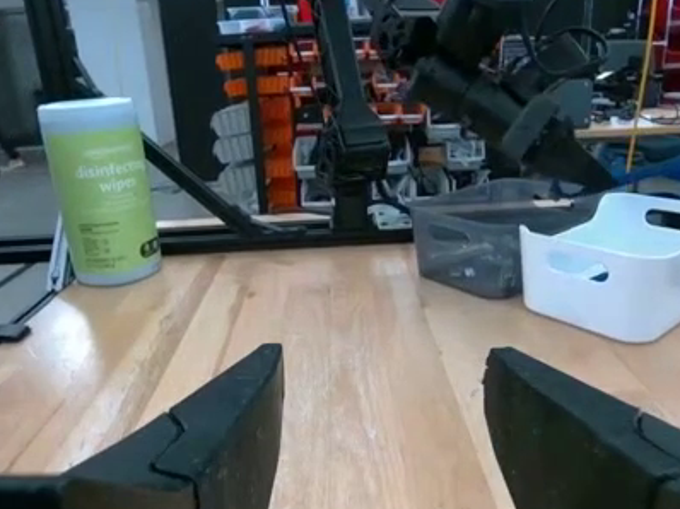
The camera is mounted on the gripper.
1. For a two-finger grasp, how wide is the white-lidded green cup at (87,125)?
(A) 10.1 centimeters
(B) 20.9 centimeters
A
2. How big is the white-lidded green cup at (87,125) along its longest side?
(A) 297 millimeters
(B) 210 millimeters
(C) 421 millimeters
B
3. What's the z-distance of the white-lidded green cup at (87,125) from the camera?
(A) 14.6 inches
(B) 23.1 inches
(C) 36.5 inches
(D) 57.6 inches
B
